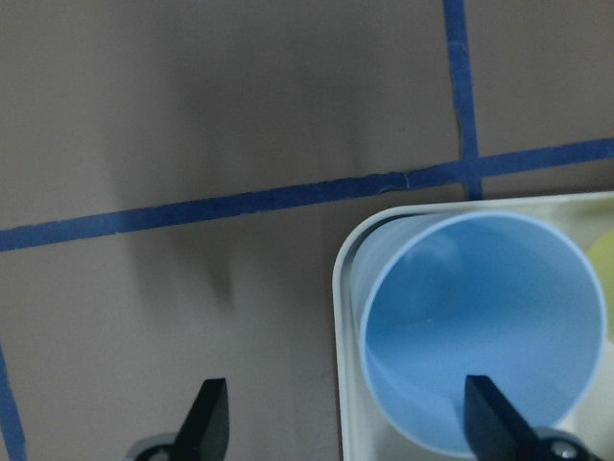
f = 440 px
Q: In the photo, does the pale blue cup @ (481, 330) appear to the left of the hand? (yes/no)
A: No.
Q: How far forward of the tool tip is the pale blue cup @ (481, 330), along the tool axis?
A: 28 millimeters.
